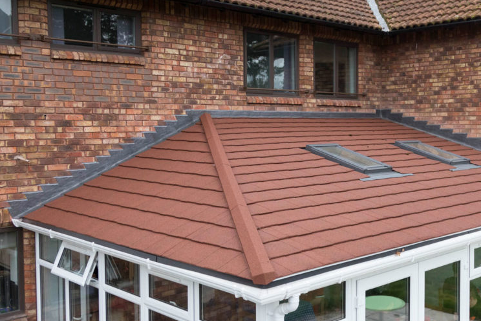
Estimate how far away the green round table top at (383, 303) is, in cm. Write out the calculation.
Endpoints: (365, 303), (405, 303)
Real size ≈ 36.9 cm
Apparent size = 405 − 365 = 40 px
Focal length ≈ 600 px
Depth = focal length × real size / apparent size = 600 × 36.9 / 40 = 553.5 cm
